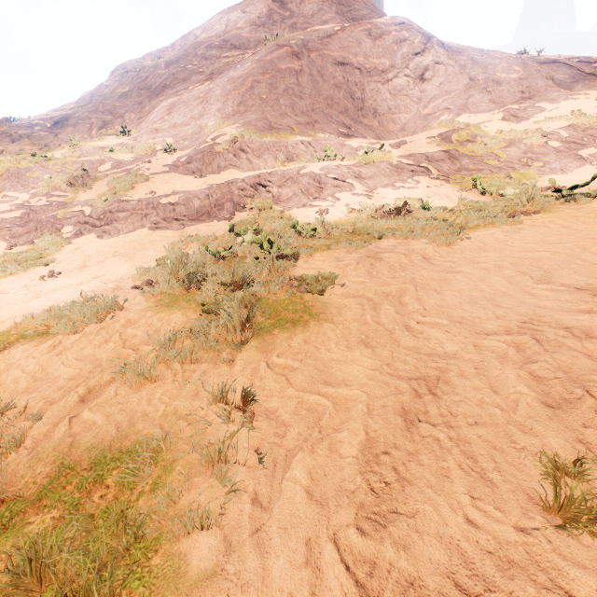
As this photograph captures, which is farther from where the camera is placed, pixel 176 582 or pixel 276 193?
pixel 276 193

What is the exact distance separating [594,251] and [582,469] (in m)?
3.81

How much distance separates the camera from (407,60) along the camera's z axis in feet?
59.3

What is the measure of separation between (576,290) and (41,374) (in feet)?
16.9

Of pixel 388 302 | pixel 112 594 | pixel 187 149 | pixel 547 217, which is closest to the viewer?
pixel 112 594

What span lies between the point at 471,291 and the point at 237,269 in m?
3.48

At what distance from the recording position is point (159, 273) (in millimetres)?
5590

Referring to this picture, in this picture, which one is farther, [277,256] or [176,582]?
[277,256]

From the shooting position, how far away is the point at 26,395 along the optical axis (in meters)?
2.46

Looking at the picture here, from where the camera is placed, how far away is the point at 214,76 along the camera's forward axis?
20734mm

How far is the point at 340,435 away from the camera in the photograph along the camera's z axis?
5.38 ft

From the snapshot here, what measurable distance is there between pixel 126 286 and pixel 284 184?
6673mm

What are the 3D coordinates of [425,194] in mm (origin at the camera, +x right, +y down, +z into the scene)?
(4056, -3313, 9508)

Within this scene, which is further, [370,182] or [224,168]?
[224,168]

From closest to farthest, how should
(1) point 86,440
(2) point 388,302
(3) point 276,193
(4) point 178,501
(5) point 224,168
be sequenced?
(4) point 178,501 → (1) point 86,440 → (2) point 388,302 → (3) point 276,193 → (5) point 224,168

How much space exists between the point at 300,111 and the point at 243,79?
441 cm

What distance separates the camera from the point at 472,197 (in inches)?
356

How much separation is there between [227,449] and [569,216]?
7448mm

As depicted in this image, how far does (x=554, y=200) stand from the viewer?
7.32 meters

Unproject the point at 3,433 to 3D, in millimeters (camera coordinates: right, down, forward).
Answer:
(-2015, 920, 2037)

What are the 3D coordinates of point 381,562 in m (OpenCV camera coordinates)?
(0.31, 0.98, 1.11)

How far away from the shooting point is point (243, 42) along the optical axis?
1038 inches

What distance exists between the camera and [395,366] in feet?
7.18
